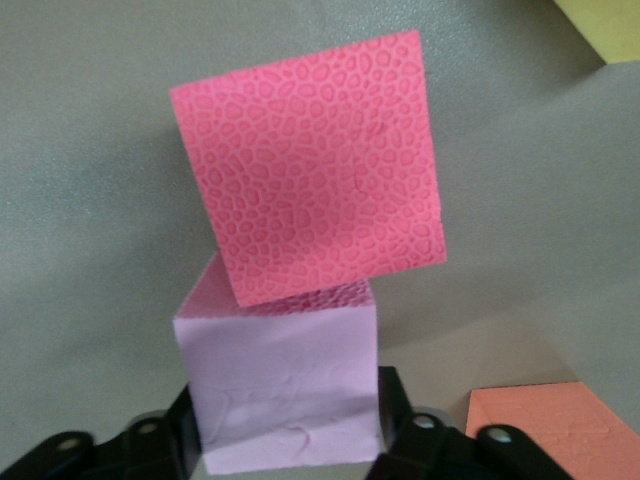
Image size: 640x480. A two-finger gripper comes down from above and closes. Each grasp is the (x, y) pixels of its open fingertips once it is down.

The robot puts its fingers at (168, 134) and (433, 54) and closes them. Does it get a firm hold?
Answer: Yes

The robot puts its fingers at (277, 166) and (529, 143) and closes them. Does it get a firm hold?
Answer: No

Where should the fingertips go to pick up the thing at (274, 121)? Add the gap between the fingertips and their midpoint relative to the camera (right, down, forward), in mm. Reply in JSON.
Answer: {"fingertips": [[192, 193], [440, 136]], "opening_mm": 80, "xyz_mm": [-2, -24, 122]}

